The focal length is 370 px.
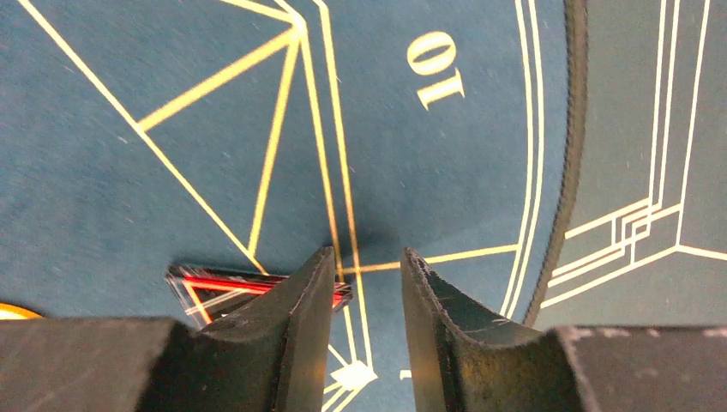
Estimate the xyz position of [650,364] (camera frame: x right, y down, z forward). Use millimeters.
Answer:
(24, 13, 32)

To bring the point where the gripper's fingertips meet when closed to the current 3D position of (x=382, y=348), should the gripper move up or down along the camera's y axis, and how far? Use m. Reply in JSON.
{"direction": "down", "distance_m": 0.040}

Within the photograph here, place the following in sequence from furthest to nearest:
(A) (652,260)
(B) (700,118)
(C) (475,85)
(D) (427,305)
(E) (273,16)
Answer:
1. (A) (652,260)
2. (B) (700,118)
3. (C) (475,85)
4. (E) (273,16)
5. (D) (427,305)

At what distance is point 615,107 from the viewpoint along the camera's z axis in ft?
0.498

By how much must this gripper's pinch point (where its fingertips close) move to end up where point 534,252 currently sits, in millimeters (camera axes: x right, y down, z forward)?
(79, -7, 25)

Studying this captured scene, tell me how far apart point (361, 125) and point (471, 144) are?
0.044 m

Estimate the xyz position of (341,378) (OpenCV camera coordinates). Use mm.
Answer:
(-14, 82, 183)

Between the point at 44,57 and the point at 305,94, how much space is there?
72mm

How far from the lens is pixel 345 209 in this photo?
0.467 feet

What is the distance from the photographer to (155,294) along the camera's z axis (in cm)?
14.1

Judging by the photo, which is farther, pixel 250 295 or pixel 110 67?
pixel 250 295

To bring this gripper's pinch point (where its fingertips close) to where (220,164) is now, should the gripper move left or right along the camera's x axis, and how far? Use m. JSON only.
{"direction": "left", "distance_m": 0.048}

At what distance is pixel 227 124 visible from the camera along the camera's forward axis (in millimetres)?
120

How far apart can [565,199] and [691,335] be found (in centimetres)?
14.2

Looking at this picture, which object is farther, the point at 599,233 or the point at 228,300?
the point at 599,233

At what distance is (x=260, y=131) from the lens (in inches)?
4.85

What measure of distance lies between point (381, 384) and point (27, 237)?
159 mm

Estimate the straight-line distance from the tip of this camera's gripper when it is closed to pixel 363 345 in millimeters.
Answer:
46

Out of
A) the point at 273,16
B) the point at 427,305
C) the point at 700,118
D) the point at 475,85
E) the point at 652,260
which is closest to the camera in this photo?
the point at 427,305

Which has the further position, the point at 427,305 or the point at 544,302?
the point at 544,302

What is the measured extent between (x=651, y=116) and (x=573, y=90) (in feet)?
0.153

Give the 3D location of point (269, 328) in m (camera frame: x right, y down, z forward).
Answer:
(-0.020, 0.023, 0.072)

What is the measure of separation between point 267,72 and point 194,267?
76mm

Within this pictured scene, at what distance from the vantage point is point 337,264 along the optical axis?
0.153 m

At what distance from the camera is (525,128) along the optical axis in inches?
5.67

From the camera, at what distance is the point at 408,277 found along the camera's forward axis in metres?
0.122

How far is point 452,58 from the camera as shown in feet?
0.414
